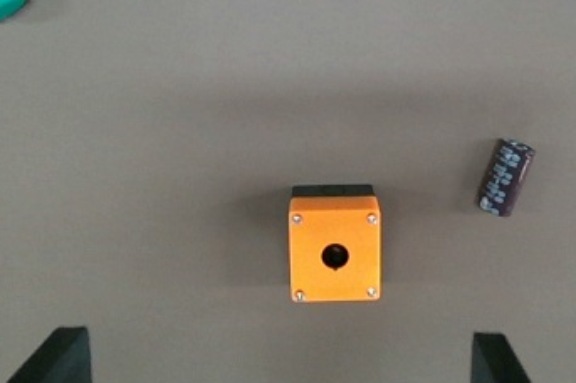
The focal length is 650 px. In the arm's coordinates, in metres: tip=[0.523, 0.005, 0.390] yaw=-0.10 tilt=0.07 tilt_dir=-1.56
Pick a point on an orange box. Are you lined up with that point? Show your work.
Orange box: at (336, 276)
Going straight down, the gripper lands at: (308, 96)
Gap right in the picture ≈ 0.021 m
Gap up in the picture ≈ -0.137 m
Picture right, in the arm's axes = (cos(yaw), sin(yaw)) = (cos(-0.10), sin(-0.10)) = (0.995, -0.100)
Picture up, in the arm's axes = (-sin(yaw), cos(yaw)) = (0.100, 0.995)
Move = gap right * picture right + gap up * picture up = 0.021 * (0.995, -0.100) + (-0.137) * (0.100, 0.995) = (0.007, -0.138) m
Goal = tip + move = (0.523, 0.005) + (0.007, -0.138) = (0.530, -0.133) m
Length of the move = sqrt(0.007^2 + (-0.138)^2) = 0.138 m
Lined up (within 0.02 m)? 0.138 >= 0.02, so no
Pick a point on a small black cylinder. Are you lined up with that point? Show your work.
Small black cylinder: at (507, 175)
Going straight down, the gripper lands at: (308, 96)
Gap right in the picture ≈ 0.165 m
Gap up in the picture ≈ -0.065 m
Picture right, in the arm's axes = (cos(yaw), sin(yaw)) = (cos(-0.10), sin(-0.10)) = (0.995, -0.100)
Picture up, in the arm's axes = (-sin(yaw), cos(yaw)) = (0.100, 0.995)
Move = gap right * picture right + gap up * picture up = 0.165 * (0.995, -0.100) + (-0.065) * (0.100, 0.995) = (0.158, -0.081) m
Goal = tip + move = (0.523, 0.005) + (0.158, -0.081) = (0.681, -0.076) m
Length of the move = sqrt(0.158^2 + (-0.081)^2) = 0.178 m
Lined up (within 0.02 m)? 0.178 >= 0.02, so no
